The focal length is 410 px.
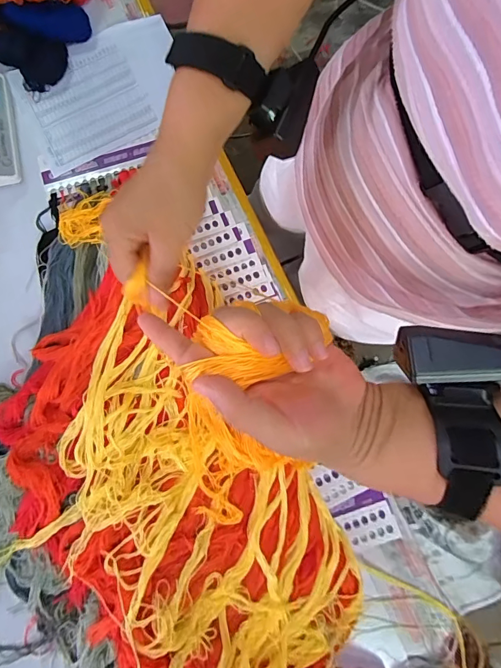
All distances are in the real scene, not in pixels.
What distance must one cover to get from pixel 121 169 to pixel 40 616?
0.651 metres

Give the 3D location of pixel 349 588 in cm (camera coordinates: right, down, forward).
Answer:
(12.2, 33.0, 68.4)

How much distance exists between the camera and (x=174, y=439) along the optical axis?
597 millimetres

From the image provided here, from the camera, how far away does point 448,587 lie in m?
1.368

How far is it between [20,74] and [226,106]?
22.89 inches

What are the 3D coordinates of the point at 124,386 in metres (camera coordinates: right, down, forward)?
(-0.181, 0.066, 0.584)

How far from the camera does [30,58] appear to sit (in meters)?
0.577

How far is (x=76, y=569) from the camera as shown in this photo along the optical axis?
0.574 meters

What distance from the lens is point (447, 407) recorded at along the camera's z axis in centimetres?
28.8

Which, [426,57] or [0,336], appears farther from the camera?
[0,336]

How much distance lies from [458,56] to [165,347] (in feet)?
0.781

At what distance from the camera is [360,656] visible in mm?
715

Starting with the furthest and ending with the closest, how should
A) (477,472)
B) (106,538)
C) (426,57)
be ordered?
(106,538) > (477,472) > (426,57)

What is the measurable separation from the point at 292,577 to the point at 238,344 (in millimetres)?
486

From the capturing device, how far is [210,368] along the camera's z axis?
10.93 inches

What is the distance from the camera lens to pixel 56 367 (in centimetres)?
55.7

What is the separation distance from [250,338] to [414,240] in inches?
5.65

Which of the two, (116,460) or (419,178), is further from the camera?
(116,460)

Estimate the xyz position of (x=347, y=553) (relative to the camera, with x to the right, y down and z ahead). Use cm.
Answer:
(12.3, 29.1, 69.0)

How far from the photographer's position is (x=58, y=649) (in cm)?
63.0

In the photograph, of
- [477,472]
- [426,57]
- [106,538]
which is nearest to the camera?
[426,57]

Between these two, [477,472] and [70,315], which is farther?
[70,315]

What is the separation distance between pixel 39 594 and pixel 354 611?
43.3cm
